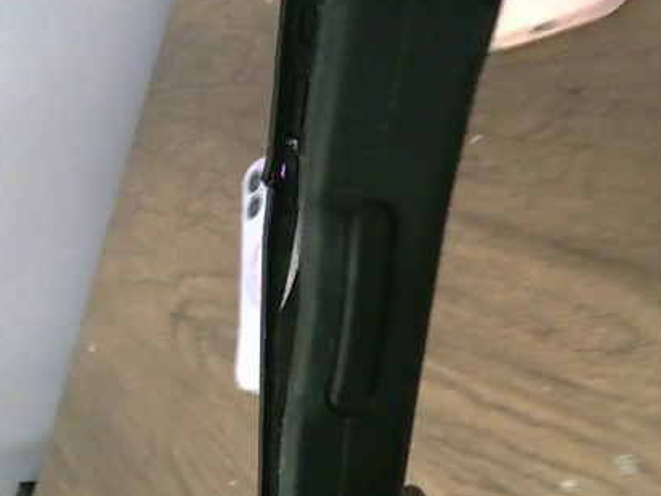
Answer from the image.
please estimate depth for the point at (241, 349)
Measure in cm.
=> 39.0 cm from the camera.
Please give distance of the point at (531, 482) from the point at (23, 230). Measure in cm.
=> roughly 60.7 cm
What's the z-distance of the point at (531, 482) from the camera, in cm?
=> Somewhere near 22.8 cm.
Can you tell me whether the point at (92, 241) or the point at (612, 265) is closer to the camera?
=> Pretty sure it's the point at (612, 265).
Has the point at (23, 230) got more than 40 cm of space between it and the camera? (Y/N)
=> Y
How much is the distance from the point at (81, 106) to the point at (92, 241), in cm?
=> Looks like 14.5 cm.
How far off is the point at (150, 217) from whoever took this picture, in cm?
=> Its depth is about 58.1 cm.
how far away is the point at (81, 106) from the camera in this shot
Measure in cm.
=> 68.5 cm or so.
